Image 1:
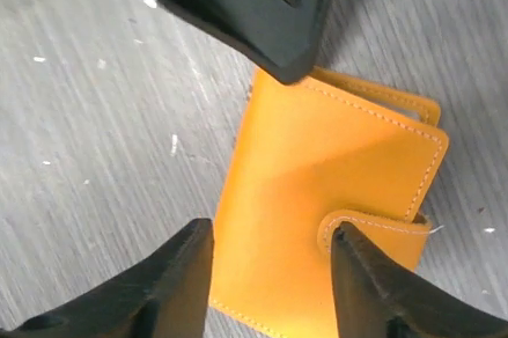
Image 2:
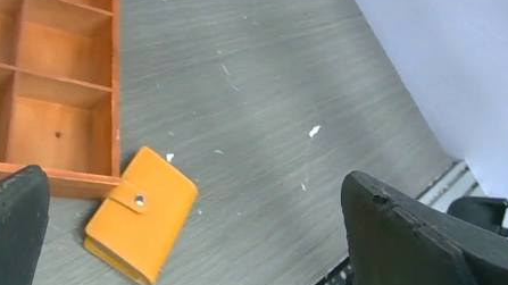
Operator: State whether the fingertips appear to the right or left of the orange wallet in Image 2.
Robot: right
